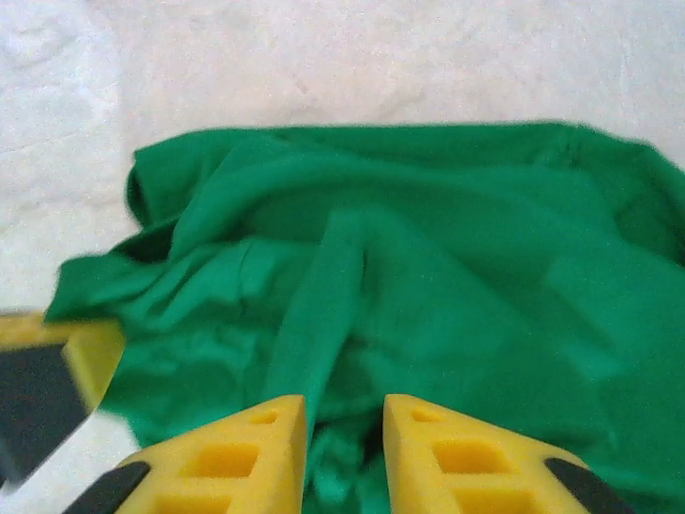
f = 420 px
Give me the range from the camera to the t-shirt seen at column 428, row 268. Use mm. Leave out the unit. 133
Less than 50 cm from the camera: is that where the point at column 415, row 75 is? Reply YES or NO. YES
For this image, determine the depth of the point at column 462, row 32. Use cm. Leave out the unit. 20.8
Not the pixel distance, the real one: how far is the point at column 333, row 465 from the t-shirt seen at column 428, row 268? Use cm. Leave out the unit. 7.6
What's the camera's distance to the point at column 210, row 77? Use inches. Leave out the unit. 10.2
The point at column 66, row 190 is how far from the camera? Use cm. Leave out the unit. 29.9
